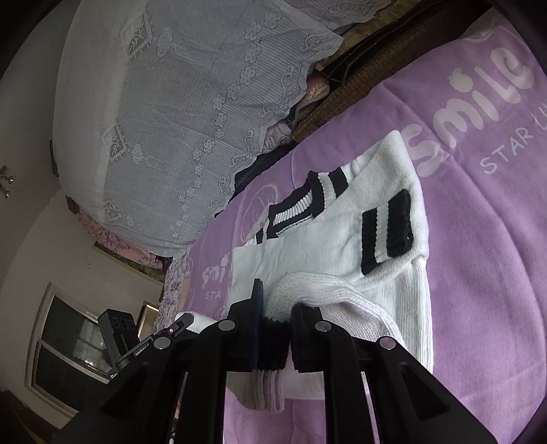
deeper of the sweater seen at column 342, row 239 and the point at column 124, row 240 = The point at column 124, row 240
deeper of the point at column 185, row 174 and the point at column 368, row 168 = The point at column 185, row 174
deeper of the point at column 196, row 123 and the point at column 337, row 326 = The point at column 196, row 123
